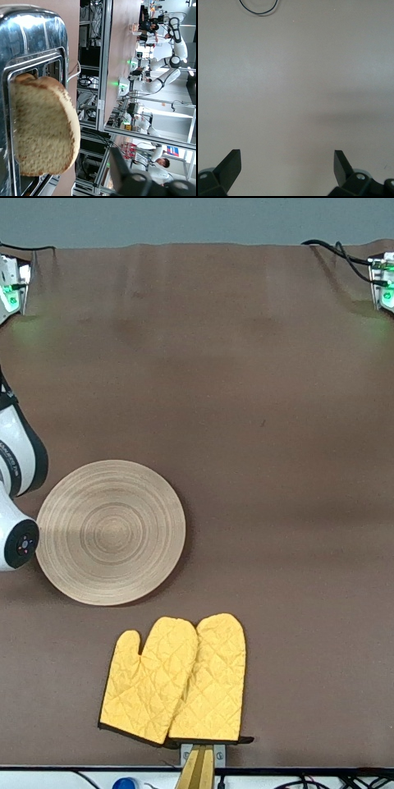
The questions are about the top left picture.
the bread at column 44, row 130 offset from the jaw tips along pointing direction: 0.021m
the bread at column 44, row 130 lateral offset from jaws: Left: 0.013m
